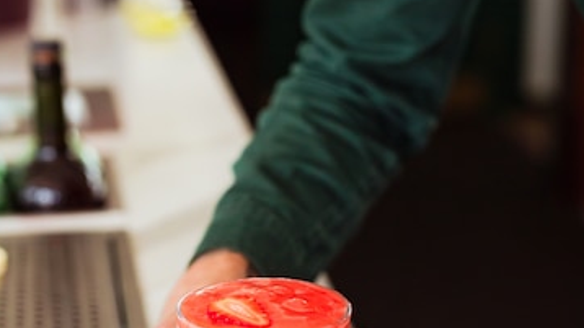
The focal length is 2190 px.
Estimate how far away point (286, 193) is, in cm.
132.3
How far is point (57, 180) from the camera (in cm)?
157.7
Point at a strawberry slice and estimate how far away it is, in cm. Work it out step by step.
Location: (238, 312)
Edges: (209, 307), (269, 319)
Span in pixels = sqrt((269 - 209)**2 + (319 - 307)**2) = 61 px
Real span ~ 3.0 cm
Depth = focal length * real span / span in pixels = 2190 * 3.0 / 61 = 107.7 cm
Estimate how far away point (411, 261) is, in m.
2.256
